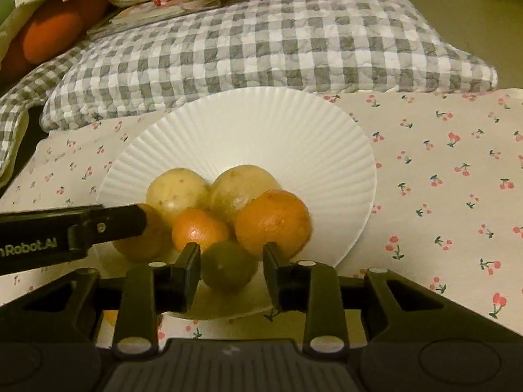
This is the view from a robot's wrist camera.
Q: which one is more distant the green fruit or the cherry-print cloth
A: The cherry-print cloth.
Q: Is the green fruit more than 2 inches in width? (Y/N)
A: N.
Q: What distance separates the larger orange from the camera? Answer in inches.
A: Roughly 6.7 inches.
